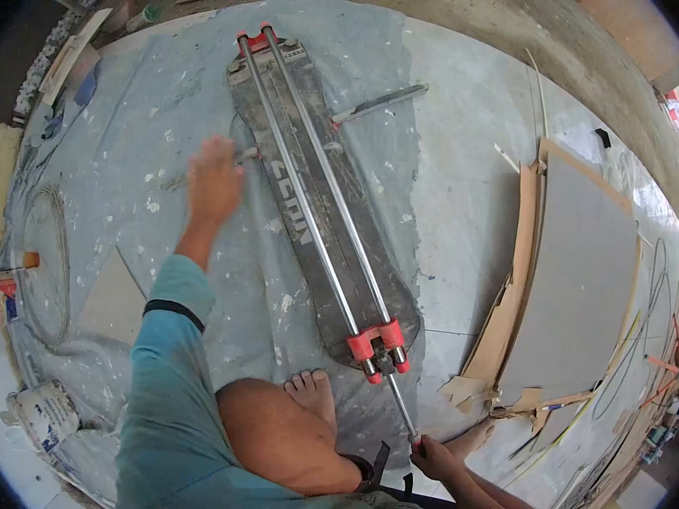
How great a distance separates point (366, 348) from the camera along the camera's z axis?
0.413m

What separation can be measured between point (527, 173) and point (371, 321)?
500mm

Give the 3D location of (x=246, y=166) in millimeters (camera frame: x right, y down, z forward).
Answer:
(-185, -176, 478)

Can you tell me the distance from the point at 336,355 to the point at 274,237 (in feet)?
0.838

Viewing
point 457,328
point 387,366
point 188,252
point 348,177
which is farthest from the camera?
point 457,328

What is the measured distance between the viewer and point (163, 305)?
0.261 m

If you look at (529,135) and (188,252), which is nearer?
(188,252)

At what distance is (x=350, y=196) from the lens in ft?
1.525

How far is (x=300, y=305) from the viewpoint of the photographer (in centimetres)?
49.8

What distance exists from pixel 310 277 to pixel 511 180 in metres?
0.505

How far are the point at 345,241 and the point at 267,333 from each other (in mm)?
247

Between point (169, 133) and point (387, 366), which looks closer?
point (387, 366)

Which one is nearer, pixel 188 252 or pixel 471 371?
pixel 188 252

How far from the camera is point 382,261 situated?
0.471m

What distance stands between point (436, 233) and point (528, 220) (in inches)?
9.69

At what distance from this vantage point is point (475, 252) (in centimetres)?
50.5

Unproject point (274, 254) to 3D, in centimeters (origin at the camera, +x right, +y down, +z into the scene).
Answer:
(-12.2, 0.0, 48.4)

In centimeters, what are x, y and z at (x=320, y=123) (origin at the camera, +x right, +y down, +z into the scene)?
(-3.7, -25.1, 45.7)

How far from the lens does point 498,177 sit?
1.616 feet

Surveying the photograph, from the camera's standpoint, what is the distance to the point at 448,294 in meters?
0.507

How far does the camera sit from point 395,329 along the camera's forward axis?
1.333ft

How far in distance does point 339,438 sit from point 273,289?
0.390 meters

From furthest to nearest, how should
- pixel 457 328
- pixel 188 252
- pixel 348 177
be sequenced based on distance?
1. pixel 457 328
2. pixel 348 177
3. pixel 188 252
